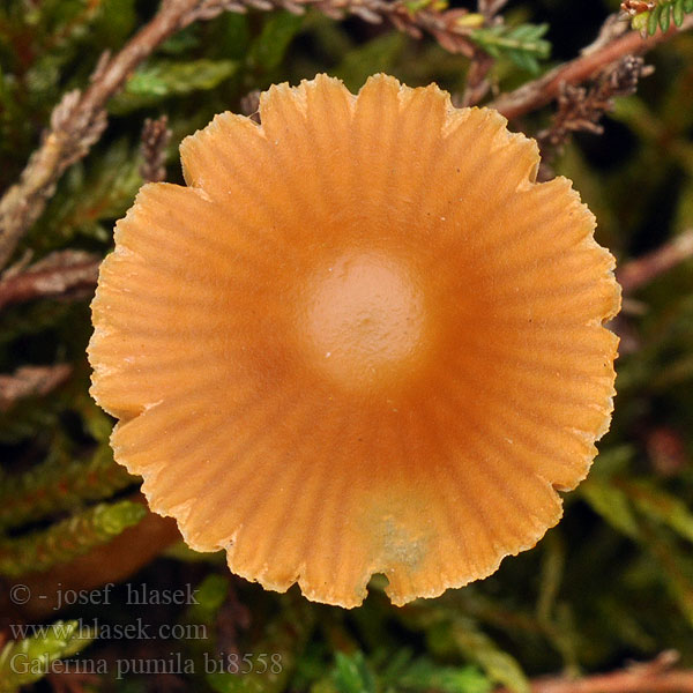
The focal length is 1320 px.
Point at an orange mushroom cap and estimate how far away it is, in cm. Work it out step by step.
Location: (357, 343)
Endpoints: (98, 292), (611, 389)
Size in pixels = sqrt((611 - 98)^2 + (389 - 292)^2) = 522 px
Actual size ≈ 1.9 cm
Depth = focal length * actual size / size in pixels = 1320 * 1.9 / 522 = 4.8 cm
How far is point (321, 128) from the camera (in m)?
0.049
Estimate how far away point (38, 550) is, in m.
0.058
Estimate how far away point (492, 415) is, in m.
0.050
